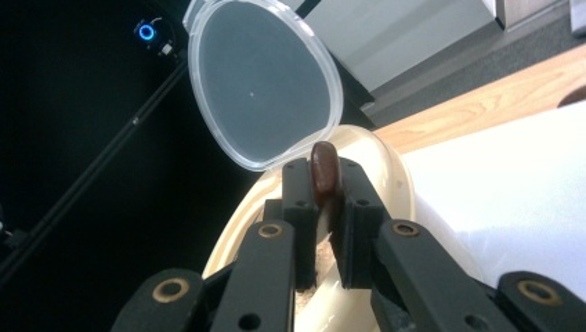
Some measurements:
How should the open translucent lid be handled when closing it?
Lower it gently and press the rim.
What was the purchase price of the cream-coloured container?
The photo cannot show its price.
Compared to the spot at pixel (263, 61), how much farther from the lens is the spot at pixel (33, 139)? Say it as you would aloud.
seventy-seven centimetres
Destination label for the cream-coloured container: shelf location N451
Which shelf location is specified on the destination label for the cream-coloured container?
The specified shelf location is N451.
From where the camera sits, does the spot at pixel (87, 199) lie nearer than the spot at pixel (206, 85)? (Y/N)
N
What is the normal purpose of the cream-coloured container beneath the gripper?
It is normally used for storing and holding loose contents.
